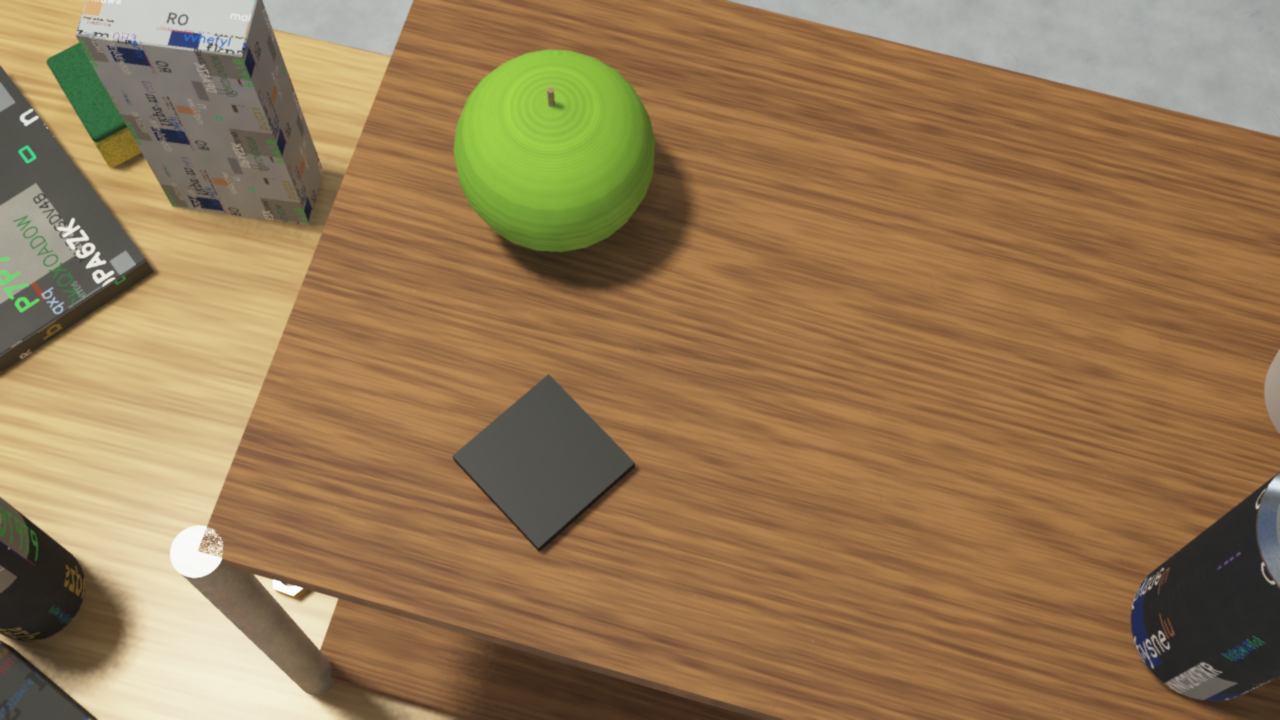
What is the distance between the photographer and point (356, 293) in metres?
0.64

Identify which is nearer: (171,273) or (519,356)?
(519,356)

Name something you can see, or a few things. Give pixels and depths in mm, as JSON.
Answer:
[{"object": "box", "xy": [207, 103], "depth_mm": 813}]

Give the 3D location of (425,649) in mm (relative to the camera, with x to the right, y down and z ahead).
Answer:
(-110, 149, 833)

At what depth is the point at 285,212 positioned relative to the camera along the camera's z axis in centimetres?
92.2

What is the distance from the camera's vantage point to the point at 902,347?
634mm

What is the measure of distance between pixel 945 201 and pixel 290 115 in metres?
0.38

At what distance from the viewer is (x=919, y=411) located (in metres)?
0.62

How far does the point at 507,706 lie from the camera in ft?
2.70

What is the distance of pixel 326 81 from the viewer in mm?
969

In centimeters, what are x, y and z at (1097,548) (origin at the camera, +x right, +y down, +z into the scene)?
(17.1, 7.0, 60.6)

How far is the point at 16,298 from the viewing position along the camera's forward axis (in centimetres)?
89.8

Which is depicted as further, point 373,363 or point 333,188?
point 333,188

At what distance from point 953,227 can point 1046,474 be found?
0.11 metres

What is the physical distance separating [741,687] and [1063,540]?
13.4cm

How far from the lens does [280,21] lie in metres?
1.85

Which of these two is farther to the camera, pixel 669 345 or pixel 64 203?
pixel 64 203

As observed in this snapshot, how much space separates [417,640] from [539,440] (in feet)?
0.86
